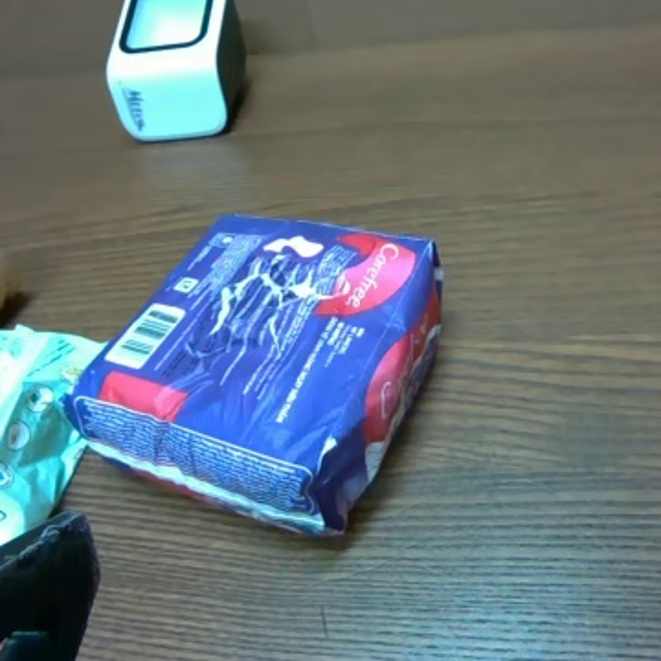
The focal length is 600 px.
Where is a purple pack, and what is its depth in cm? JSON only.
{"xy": [267, 369], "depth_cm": 22.2}
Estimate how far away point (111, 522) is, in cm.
25.2
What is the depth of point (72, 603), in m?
0.089
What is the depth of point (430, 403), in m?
0.272
